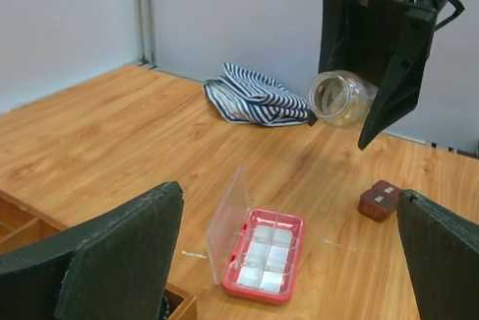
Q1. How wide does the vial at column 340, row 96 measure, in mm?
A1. Roughly 53 millimeters.

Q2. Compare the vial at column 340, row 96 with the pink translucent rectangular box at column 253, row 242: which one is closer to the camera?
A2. The vial.

